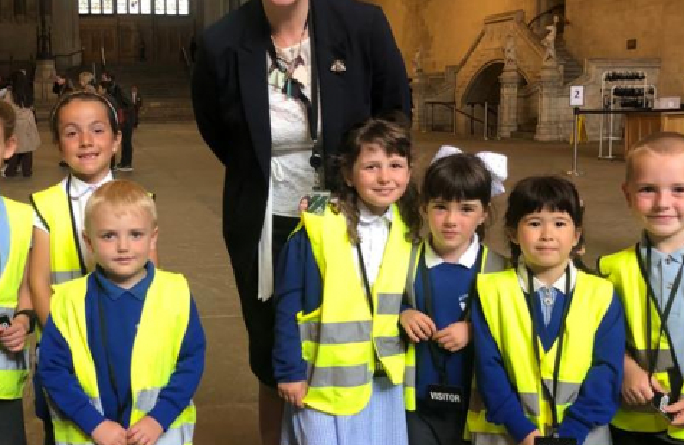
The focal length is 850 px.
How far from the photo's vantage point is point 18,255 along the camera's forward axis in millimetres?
2120

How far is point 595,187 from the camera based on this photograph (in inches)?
428

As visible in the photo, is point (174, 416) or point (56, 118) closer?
point (174, 416)

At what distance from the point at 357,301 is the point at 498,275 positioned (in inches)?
13.3

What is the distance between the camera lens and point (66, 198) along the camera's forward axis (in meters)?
2.26

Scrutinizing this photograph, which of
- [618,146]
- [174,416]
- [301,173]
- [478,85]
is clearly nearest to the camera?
[174,416]

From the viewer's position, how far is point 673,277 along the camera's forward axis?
2.05 metres

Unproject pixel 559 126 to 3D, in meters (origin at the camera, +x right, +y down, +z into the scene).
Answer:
(4.87, -2.18, 19.88)

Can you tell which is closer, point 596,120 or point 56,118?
point 56,118

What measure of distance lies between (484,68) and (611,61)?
17.2 feet

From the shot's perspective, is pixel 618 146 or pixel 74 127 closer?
pixel 74 127

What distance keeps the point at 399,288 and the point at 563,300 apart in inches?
15.0

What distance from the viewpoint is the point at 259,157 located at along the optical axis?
7.16 feet

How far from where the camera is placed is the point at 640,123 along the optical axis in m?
14.0

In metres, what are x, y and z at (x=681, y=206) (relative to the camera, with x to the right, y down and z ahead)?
(0.76, -0.04, 2.01)

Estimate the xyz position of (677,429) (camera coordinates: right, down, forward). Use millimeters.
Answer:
(757, 472, 2019)

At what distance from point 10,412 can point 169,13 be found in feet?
137

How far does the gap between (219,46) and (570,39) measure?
21417 mm

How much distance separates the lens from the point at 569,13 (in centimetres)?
2228

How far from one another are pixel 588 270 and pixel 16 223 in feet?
4.75

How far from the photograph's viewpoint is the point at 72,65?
123 ft

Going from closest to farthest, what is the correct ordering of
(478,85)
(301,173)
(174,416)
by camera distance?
(174,416) → (301,173) → (478,85)

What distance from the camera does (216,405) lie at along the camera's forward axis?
143 inches
